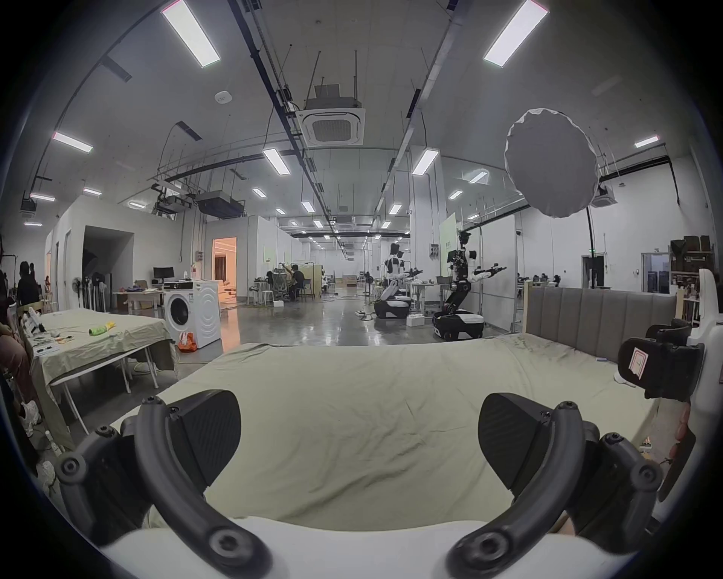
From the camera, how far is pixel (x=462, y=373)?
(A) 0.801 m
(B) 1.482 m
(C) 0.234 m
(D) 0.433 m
A
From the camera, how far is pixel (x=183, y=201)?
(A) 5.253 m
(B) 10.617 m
A
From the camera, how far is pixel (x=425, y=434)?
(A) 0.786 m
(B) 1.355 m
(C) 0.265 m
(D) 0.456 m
D
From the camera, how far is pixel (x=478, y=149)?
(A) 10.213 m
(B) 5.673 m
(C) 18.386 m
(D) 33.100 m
B
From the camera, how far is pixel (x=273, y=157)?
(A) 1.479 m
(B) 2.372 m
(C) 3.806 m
C
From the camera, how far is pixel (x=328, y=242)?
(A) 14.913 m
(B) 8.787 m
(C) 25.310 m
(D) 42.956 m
B
